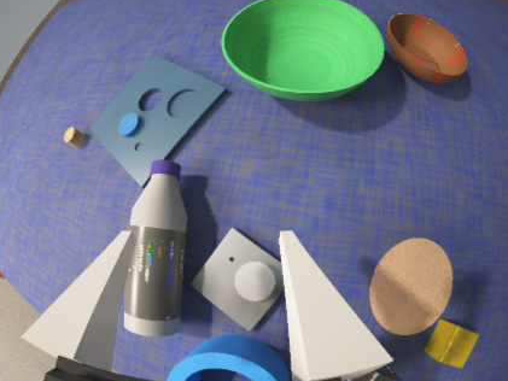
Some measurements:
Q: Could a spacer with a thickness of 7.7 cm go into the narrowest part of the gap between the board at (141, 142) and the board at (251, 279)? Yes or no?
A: yes
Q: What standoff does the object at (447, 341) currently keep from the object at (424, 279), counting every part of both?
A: 0.5 cm
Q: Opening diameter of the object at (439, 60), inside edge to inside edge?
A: 11.1 cm
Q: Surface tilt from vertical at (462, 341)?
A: 90°
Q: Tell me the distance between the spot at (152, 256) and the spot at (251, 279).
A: 8.5 cm
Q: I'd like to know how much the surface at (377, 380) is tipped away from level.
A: 1°
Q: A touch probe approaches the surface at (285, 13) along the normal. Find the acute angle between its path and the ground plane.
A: 29°
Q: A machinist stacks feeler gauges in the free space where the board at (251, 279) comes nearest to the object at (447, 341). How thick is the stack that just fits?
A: 16.4 cm
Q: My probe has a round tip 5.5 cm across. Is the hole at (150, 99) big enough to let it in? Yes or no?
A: no
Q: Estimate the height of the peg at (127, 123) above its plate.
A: 0.8 cm
